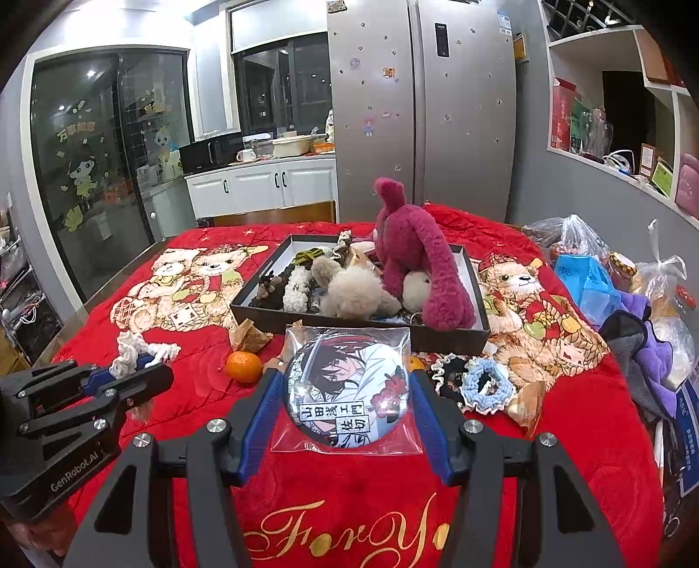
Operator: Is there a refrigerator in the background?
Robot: Yes, a silver one.
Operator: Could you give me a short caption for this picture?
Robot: Black and blue gripper jaws reach over a red, bear-patterned cloth strewn with plush toys, hair ties and other small items.
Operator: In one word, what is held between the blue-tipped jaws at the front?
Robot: Badge
Operator: The bagged anime badge located at (x=347, y=393) or the point at (x=481, y=165), farther from camera?
Robot: The point at (x=481, y=165).
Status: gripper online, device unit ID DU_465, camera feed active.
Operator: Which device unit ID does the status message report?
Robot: The status message reports device unit ID DU_465.
